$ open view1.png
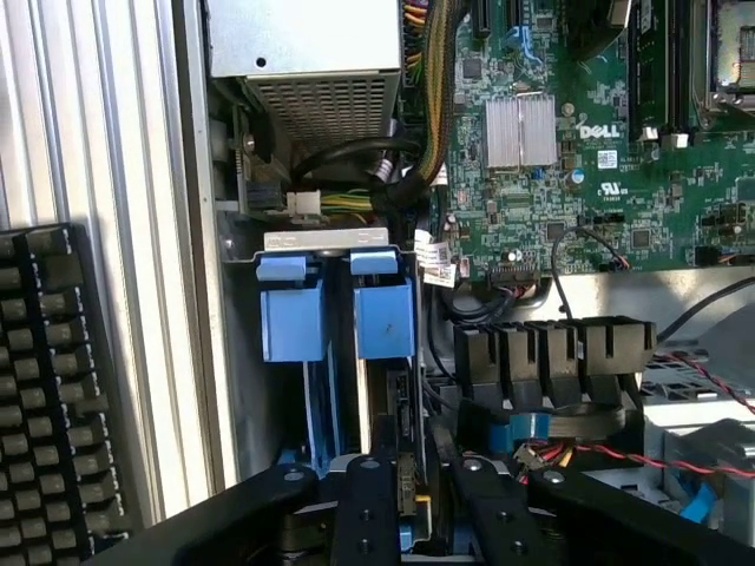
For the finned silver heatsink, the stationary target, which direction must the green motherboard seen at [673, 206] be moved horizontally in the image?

left

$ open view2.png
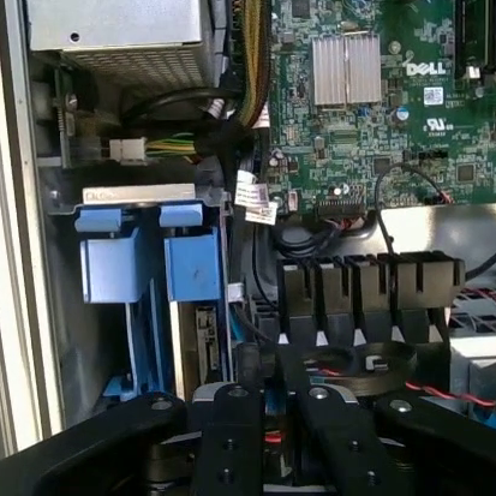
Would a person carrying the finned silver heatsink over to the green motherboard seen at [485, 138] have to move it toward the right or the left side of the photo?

right

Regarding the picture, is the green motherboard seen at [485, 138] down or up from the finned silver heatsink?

down

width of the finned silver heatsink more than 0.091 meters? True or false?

False.

